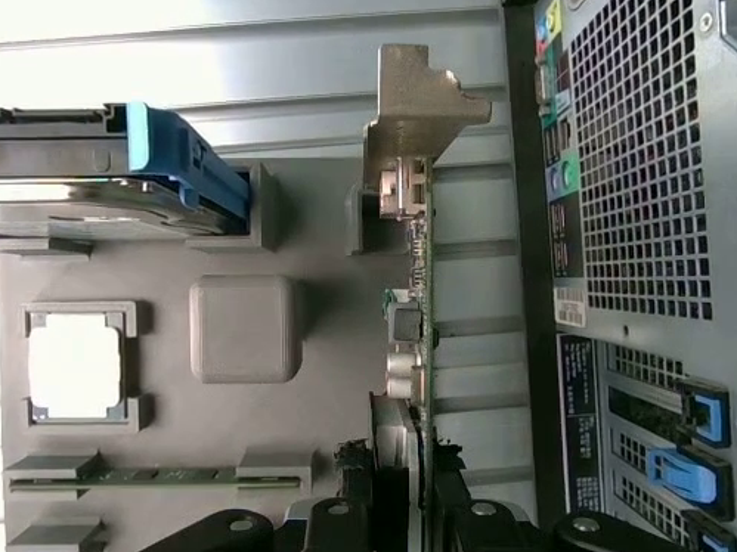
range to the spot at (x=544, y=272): 11 in
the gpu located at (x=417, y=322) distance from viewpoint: 6 in
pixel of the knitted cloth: can't see any knitted cloth
